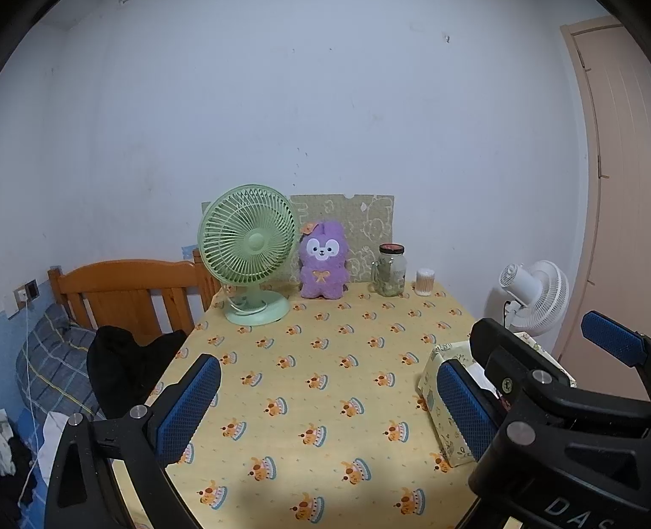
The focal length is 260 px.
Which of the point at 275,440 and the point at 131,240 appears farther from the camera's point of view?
the point at 131,240

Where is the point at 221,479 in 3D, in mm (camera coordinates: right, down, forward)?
(-131, 263, 222)

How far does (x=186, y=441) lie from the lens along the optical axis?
0.069 m

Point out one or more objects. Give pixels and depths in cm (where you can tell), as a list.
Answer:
- glass jar (392,269)
- table (308,367): 45.2 cm
- patterned board (367,223): 79.2 cm
- purple plush rabbit (324,261): 71.0 cm
- green fan (249,248): 50.0 cm

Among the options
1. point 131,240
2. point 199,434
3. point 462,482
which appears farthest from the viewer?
point 131,240

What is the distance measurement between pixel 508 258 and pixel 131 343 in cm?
142.1

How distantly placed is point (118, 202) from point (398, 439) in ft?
3.424

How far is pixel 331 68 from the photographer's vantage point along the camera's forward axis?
63.0 centimetres

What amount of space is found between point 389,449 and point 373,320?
0.352m

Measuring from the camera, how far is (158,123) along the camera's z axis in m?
0.635

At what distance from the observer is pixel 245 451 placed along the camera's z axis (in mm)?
272

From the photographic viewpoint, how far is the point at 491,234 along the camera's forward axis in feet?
2.675

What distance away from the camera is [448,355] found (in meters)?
0.338

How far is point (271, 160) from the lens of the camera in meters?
0.715

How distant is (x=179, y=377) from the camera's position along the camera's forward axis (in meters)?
0.403

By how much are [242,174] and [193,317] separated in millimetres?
522

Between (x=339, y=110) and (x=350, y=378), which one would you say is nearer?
(x=350, y=378)

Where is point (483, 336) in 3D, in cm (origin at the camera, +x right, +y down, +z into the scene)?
(6.4, 2.8, 9.0)
